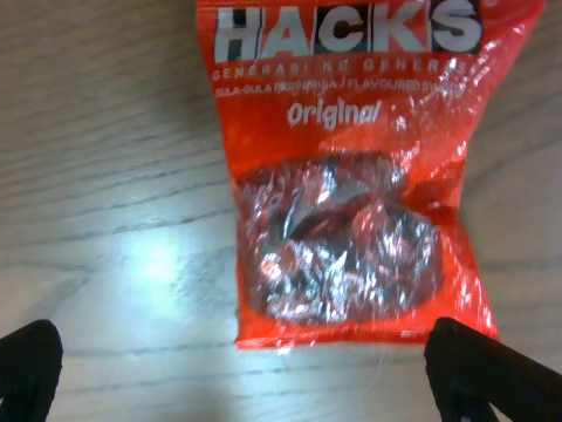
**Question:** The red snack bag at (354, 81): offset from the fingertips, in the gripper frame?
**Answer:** Right: 3.7 cm, up: 5.8 cm and forward: 5.9 cm

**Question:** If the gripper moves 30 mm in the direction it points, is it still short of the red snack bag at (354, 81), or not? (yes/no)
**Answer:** Yes

